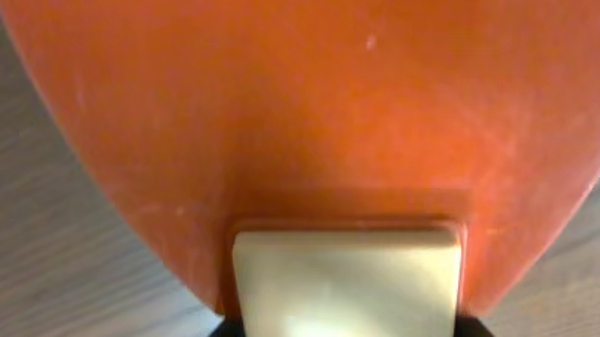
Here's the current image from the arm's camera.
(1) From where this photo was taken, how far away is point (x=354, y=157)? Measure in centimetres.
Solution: 7.7
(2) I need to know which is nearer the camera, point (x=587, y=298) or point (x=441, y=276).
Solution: point (x=441, y=276)
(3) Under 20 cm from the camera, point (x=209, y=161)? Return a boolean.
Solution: true
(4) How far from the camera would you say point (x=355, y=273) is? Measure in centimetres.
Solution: 7.4
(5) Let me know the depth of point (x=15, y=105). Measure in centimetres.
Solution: 9.1
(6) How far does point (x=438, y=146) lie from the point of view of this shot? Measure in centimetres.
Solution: 7.6
